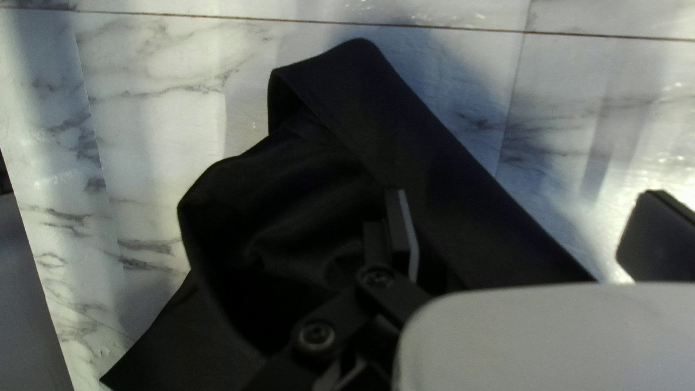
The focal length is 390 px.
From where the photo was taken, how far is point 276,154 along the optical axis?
203mm

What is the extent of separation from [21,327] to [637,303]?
23.70 inches

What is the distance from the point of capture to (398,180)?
16.4 centimetres

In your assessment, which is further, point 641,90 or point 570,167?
point 570,167

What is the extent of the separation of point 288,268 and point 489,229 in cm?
10.6

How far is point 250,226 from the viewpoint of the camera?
0.21 m

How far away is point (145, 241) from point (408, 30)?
27.8 cm

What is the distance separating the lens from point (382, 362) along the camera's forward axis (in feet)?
0.34

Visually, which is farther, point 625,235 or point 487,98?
point 487,98

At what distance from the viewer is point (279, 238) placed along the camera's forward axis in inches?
8.23

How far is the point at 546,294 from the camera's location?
76 mm

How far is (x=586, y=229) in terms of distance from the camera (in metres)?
0.18

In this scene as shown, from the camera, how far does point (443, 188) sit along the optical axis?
0.16m

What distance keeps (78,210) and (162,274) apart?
0.359 ft

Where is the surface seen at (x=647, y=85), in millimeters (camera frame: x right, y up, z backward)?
(118, 47, -154)

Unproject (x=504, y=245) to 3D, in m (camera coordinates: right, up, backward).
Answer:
(0.062, -0.016, -0.157)

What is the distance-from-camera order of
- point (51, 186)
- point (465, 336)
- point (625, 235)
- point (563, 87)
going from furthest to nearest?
point (51, 186) → point (563, 87) → point (625, 235) → point (465, 336)

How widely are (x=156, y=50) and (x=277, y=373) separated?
248mm

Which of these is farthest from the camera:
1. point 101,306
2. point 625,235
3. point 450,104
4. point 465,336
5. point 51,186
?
point 101,306

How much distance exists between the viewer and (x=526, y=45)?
0.17 meters

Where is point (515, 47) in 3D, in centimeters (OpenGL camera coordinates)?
(7.2, 6.8, -16.9)

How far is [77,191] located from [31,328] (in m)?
0.24

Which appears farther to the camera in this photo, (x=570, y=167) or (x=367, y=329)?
(x=570, y=167)
